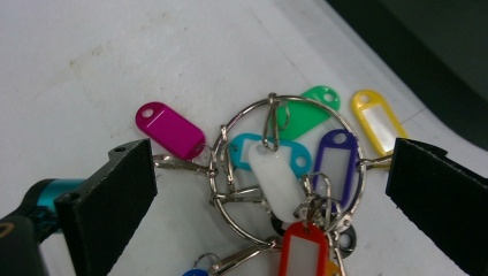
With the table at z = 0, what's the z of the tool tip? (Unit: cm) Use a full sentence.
The fingertips are 3.6 cm off the table.
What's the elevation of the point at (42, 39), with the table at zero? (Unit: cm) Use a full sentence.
Measured up from the table, the point at (42, 39) is at 0.0 cm.
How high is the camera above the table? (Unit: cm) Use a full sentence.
The lens's height over the table is 14.5 cm.
